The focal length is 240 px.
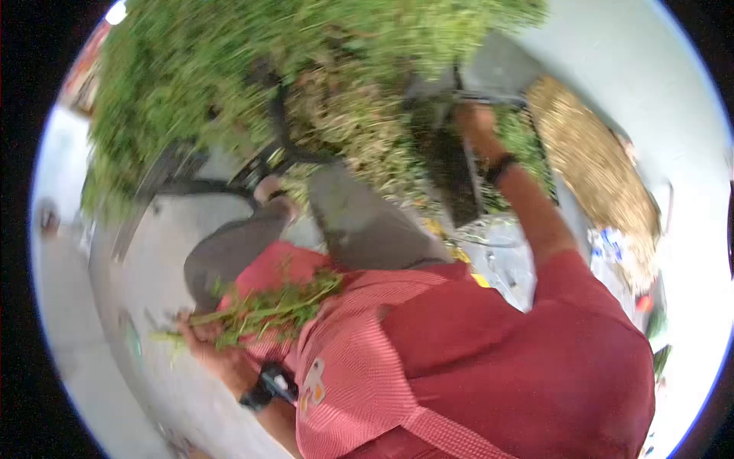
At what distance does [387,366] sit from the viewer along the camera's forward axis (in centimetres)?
19.0

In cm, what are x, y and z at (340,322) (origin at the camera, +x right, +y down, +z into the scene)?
(-6.3, 11.4, 28.6)

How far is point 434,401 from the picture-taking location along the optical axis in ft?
0.484

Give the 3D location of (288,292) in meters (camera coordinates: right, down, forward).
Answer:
(-0.149, 0.086, 0.320)

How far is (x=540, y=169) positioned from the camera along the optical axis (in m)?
0.683

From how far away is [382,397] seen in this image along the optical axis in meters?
0.167

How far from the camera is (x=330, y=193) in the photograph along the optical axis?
444 millimetres

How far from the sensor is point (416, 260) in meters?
0.403

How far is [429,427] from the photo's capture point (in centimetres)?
13.2

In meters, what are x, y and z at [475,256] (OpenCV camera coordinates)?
(0.373, 0.097, 0.963)

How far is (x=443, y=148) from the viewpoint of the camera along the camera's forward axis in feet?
3.003

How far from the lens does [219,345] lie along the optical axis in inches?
9.48
